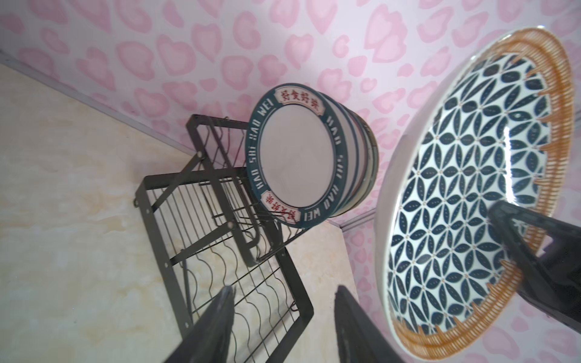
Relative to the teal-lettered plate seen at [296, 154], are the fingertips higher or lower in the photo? lower
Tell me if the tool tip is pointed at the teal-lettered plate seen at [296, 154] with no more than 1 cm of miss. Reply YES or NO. NO
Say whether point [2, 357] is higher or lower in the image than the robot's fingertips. lower
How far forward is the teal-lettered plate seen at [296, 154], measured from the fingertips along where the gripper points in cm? 23.1
